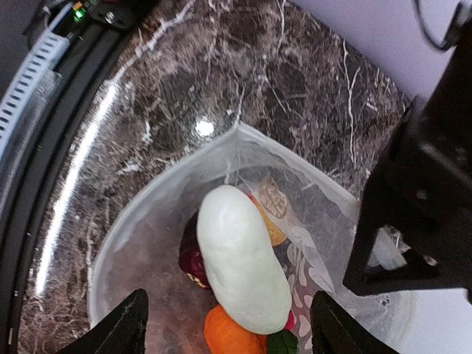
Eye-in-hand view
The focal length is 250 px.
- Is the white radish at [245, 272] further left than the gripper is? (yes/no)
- No.
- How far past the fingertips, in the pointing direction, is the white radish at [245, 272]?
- 6.4 cm.
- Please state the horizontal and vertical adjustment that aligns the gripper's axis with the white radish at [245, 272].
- Right: 1.1 cm / down: 4.8 cm.
